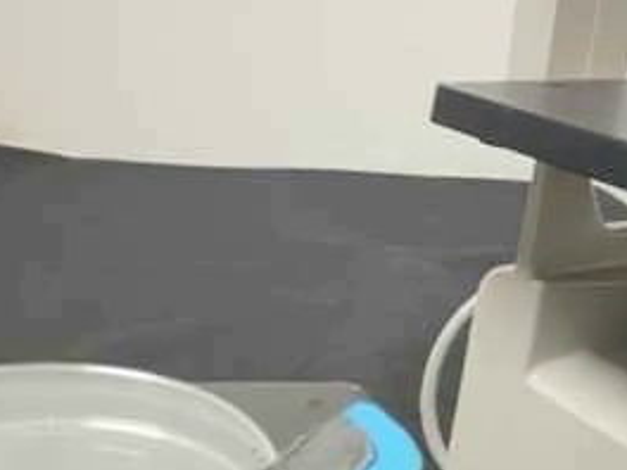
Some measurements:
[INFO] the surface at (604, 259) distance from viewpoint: 36cm.
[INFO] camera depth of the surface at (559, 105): 29cm.
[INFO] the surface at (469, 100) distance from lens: 31cm.
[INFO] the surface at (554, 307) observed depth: 35cm.
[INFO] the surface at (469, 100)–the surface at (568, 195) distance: 6cm.
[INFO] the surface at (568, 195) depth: 34cm.
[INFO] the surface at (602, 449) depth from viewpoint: 31cm.
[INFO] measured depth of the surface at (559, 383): 33cm.
